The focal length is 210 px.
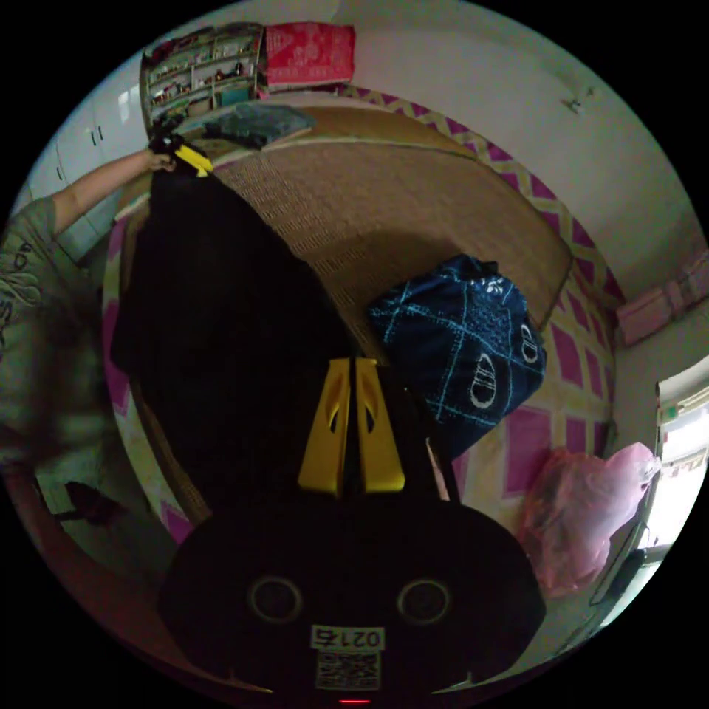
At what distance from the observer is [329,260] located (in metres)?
0.34

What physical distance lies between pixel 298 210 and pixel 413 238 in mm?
266

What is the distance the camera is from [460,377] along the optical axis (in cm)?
26.2

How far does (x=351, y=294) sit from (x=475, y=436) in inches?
11.31

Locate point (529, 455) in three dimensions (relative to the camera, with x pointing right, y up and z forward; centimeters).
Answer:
(35.3, -18.8, 30.5)

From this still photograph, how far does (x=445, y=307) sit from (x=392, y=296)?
0.256ft

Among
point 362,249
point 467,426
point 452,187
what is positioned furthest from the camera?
point 452,187

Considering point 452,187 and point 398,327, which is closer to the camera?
point 398,327

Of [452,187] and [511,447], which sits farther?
[452,187]

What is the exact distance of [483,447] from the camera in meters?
0.29

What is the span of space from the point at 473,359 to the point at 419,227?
0.36 m

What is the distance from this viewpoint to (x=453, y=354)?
0.872ft

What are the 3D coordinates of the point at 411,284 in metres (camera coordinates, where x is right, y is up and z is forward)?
(0.084, 0.108, 0.278)

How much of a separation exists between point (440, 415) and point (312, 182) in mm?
614

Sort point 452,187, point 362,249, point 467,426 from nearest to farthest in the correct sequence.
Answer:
point 467,426 < point 362,249 < point 452,187

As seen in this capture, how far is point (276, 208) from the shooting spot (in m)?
0.37

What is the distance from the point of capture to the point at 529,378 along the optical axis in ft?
0.93

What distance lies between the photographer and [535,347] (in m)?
0.31

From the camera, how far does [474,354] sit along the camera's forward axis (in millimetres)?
267

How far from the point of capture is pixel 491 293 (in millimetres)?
309

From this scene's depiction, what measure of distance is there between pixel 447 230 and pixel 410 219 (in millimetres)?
108

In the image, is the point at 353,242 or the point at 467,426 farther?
the point at 353,242

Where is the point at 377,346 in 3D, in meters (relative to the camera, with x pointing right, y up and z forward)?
(0.036, 0.021, 0.305)
